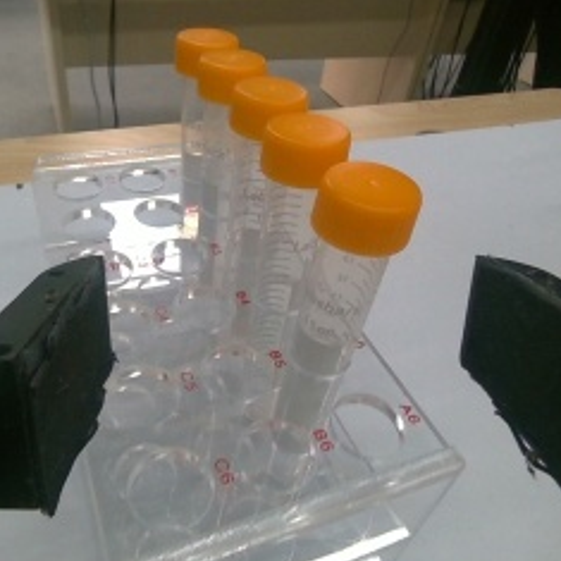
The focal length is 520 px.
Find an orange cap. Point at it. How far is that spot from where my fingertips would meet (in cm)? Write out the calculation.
Where the fingertips would meet: pixel (280, 311), depth ≈ 11.2 cm
Orange cap: pixel (368, 196), depth ≈ 10.1 cm
Ahead = object depth - fingertip depth = 10.1 - 11.2 = -1.1 cm
Right of the fingertips ≈ 1.6 cm
Down from the fingertips ≈ -2.3 cm
Distance = √(ahead² + right² + down²) = √((-1.1)² + 1.6² + (-2.3)²) = 3.0 cm
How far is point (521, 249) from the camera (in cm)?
30.5
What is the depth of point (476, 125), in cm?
48.6
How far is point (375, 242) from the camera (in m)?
0.102
